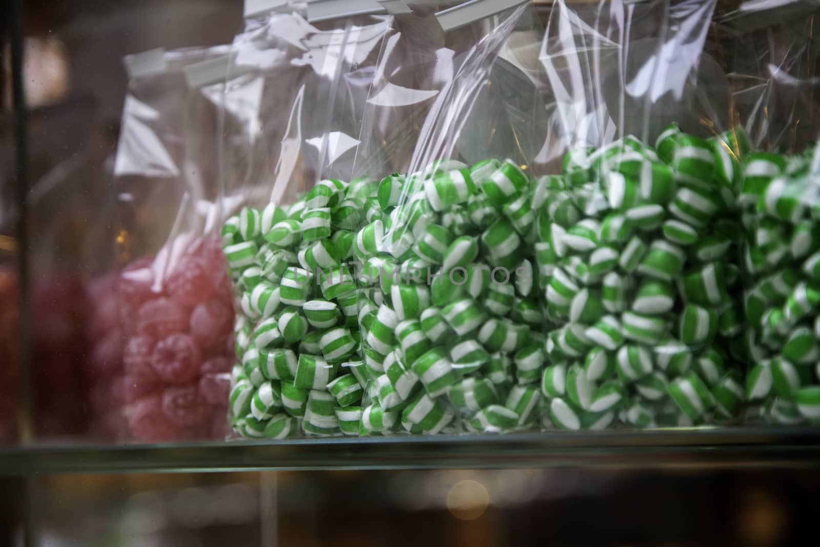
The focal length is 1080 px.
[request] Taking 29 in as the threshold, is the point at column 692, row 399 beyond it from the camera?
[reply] no
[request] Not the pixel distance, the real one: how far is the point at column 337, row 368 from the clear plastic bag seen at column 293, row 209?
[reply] About 6.4 cm, straight-line.
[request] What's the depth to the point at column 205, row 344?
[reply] 46.1 cm, roughly.
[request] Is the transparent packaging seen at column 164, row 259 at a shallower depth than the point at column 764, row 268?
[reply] no
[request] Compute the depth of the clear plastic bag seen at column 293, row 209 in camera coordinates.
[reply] 41.6 cm or so.
